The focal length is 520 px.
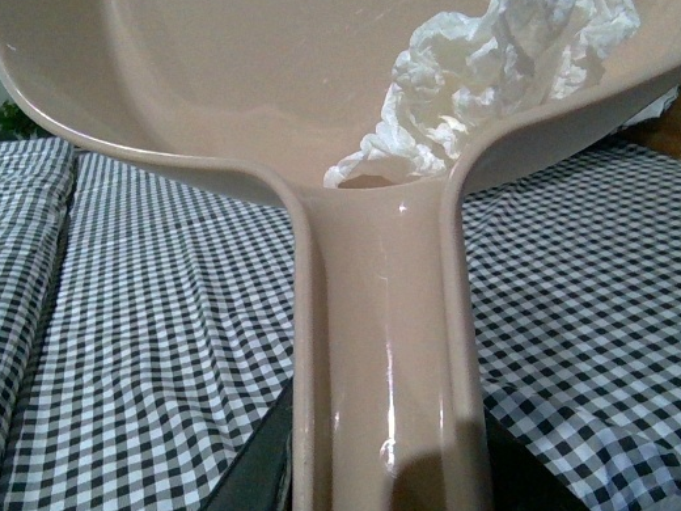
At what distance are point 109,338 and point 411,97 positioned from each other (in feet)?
1.968

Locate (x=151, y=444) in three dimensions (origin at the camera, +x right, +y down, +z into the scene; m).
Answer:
(-0.175, 0.175, 0.468)

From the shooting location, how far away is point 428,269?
0.087 metres

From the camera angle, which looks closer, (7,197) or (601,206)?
(601,206)

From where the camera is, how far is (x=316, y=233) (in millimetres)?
92

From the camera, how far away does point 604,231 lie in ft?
2.433

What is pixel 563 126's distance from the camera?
0.303 feet

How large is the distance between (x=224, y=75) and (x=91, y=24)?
2.12 inches

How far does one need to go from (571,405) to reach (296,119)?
404mm

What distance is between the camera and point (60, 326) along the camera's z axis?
2.237 feet

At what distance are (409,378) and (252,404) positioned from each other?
0.453m

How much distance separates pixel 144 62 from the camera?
0.199 m

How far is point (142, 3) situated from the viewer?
0.204 m

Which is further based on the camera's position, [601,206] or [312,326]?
[601,206]

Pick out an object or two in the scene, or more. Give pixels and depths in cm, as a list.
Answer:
- trash [485,75]: 13.5 cm
- beige dustpan [237,67]: 19.3 cm

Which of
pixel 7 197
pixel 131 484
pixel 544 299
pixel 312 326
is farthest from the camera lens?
pixel 7 197

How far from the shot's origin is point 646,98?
9.5cm

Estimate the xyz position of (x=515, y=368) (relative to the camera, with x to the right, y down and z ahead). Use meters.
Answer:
(0.173, 0.112, 0.515)
